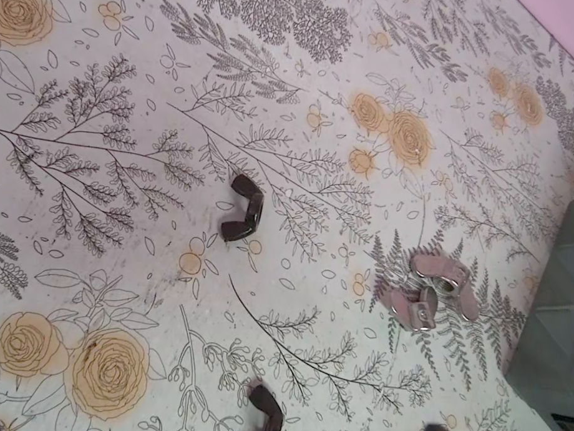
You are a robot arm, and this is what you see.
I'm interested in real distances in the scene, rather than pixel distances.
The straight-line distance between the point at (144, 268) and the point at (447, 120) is 280 mm.
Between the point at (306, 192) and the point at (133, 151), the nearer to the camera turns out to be the point at (133, 151).
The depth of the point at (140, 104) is 229 mm.
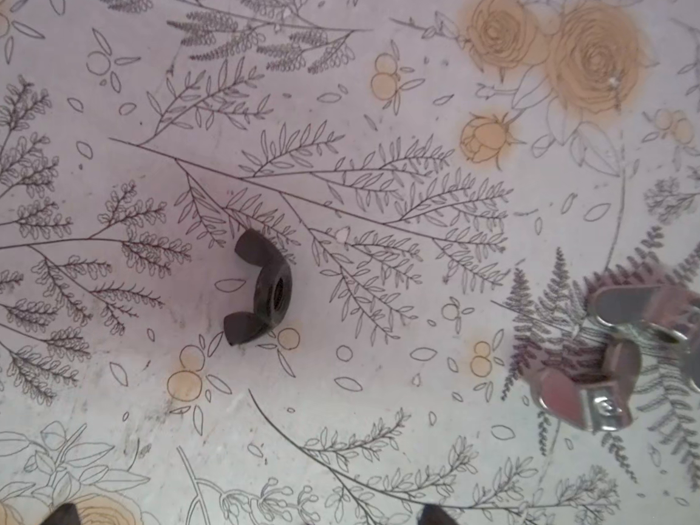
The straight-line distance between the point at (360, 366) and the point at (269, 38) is 122 mm.
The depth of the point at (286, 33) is 158 mm.
